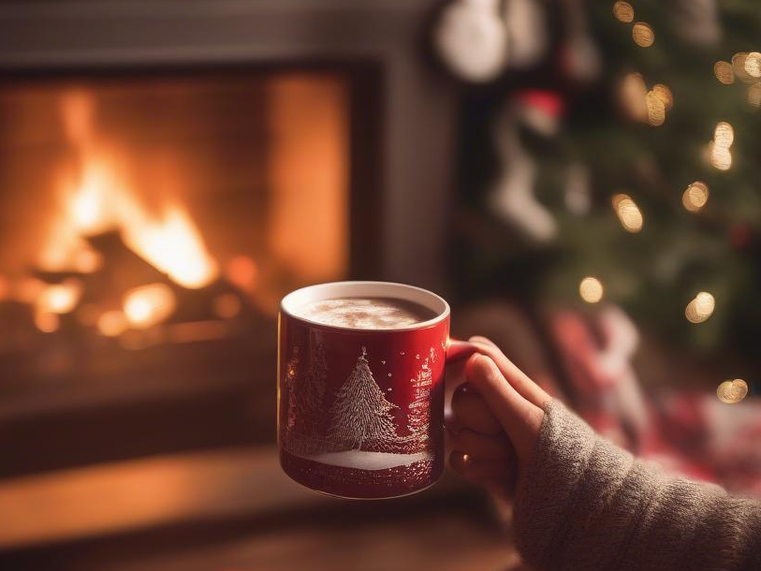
1. Estimate the physical length of the hot chocolate from the picture. (Unit: cm) Number only.
7.4
2. How wide is the red mug at 362,394 from the gripper's point of view? (Unit: cm) Number only.
8.8
3. what depth is the red mug at 362,394 at
(Unit: cm) Number only.
87.8
